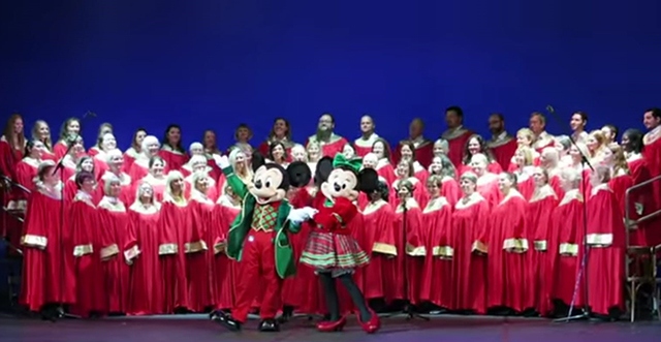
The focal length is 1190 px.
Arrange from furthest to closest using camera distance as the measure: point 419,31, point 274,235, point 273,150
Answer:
1. point 419,31
2. point 273,150
3. point 274,235

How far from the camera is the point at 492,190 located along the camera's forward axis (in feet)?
36.8

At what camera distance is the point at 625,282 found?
10.3 m

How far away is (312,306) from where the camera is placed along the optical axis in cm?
1091

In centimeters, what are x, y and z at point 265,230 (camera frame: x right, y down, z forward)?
(-52, 48, 962)

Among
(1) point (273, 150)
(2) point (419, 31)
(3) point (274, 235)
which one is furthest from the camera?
(2) point (419, 31)

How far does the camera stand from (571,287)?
10.5 m

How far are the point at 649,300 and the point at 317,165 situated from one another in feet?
11.1

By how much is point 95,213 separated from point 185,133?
329 cm

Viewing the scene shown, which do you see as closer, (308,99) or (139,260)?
(139,260)

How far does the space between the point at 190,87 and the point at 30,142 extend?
272 cm

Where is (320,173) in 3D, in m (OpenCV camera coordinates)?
(-0.08, 0.02, 9.94)

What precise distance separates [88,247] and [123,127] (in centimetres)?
338

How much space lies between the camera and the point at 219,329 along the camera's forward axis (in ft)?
32.3

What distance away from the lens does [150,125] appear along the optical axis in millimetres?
14031

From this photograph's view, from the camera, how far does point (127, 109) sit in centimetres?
1400

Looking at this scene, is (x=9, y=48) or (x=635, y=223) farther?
(x=9, y=48)

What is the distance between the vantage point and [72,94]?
1399 cm

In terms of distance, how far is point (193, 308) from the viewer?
36.6ft

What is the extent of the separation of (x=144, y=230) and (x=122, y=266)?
381mm

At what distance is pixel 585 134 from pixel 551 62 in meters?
1.99

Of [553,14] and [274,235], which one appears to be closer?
[274,235]

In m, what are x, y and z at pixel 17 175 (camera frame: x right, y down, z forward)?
(-3.07, 0.04, 11.68)
